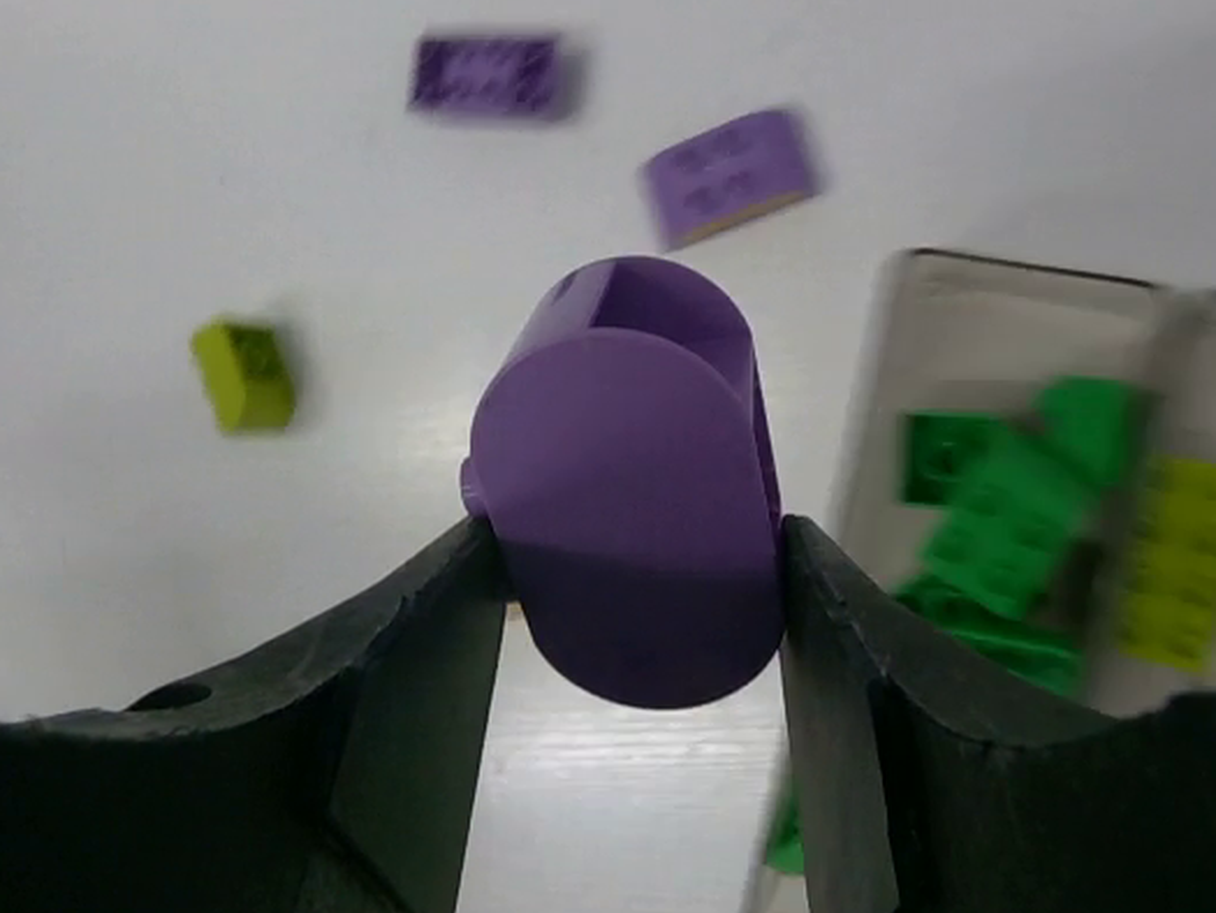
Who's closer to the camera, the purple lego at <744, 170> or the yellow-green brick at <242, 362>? the purple lego
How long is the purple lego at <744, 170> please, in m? 0.058 meters
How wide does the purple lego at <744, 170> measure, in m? 0.032 meters
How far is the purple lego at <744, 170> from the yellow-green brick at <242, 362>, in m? 0.216 meters
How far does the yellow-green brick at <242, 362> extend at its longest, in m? 0.047 meters
